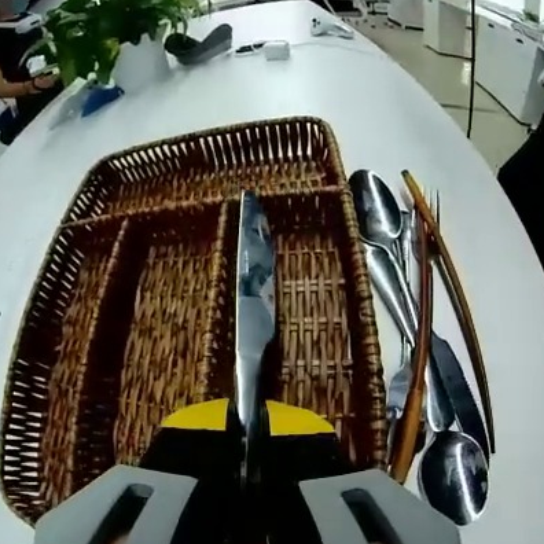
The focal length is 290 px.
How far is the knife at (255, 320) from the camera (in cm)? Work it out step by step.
Real size ≈ 1.8 cm
Edges: (237, 320), (275, 321)
Size in the image = √((275 − 237)² + (321 − 320)²) = 38 px
Depth = focal length × real size / size in the image = 290 × 1.8 / 38 = 13.7 cm
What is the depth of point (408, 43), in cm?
230.1
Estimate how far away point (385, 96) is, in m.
0.335
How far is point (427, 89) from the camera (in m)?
1.635
